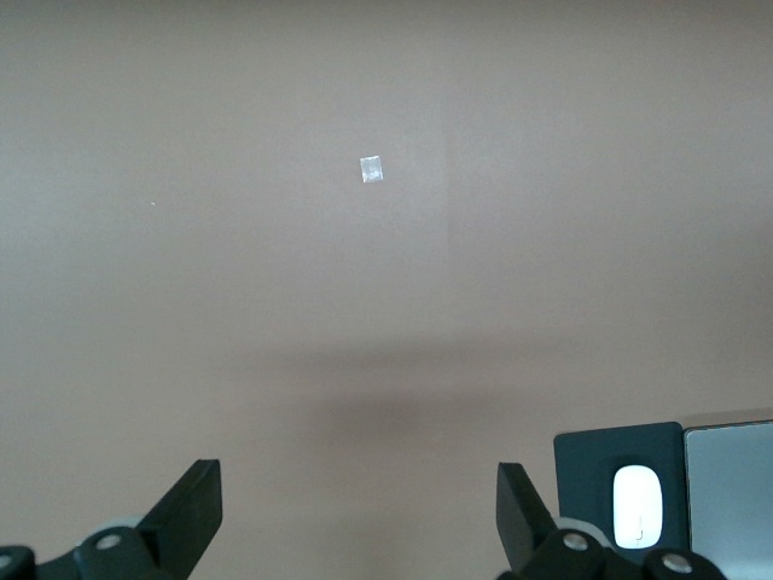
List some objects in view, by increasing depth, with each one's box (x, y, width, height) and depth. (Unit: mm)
1. small clear plastic square: [360, 156, 23, 28], 572 mm
2. silver laptop: [685, 422, 88, 158], 583 mm
3. white computer mouse: [612, 465, 51, 84], 591 mm
4. black mouse pad: [554, 422, 136, 141], 597 mm

